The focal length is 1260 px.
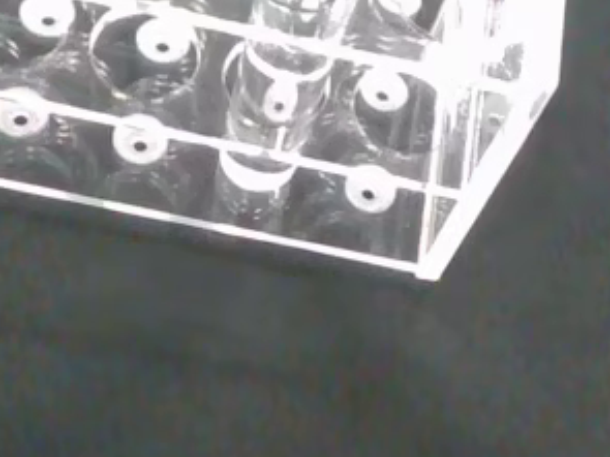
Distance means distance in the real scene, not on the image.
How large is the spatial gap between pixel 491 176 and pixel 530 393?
55mm

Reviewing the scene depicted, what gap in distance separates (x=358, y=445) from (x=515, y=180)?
0.230 feet

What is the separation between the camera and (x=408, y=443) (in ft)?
0.792

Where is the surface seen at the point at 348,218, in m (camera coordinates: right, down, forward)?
(0.009, -0.002, 0.258)

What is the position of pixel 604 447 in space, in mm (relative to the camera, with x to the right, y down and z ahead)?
(60, 44, 248)

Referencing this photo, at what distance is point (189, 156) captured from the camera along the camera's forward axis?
25.7 centimetres

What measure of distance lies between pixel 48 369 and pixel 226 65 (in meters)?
0.066

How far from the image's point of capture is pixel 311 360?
0.246m

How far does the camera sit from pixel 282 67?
0.220m

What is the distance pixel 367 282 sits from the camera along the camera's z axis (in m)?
0.255

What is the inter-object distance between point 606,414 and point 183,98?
0.105m

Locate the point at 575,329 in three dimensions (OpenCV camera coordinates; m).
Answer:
(0.056, 0.021, 0.258)

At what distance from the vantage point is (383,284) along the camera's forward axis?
256 millimetres

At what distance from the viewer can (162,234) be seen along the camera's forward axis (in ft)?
0.829

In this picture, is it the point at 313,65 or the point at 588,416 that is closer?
the point at 313,65

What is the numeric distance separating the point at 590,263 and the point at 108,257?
0.100 metres

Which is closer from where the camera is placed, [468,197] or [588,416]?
[468,197]

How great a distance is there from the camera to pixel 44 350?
0.238m

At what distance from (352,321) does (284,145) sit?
0.042m

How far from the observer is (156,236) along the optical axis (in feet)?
0.827
